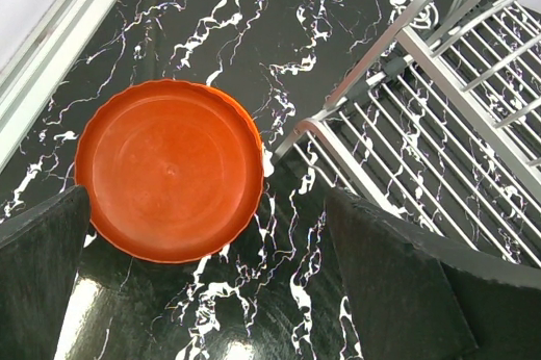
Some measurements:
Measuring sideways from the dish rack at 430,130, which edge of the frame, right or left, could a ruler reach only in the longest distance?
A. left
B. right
A.
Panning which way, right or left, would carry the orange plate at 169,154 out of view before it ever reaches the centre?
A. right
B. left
A.
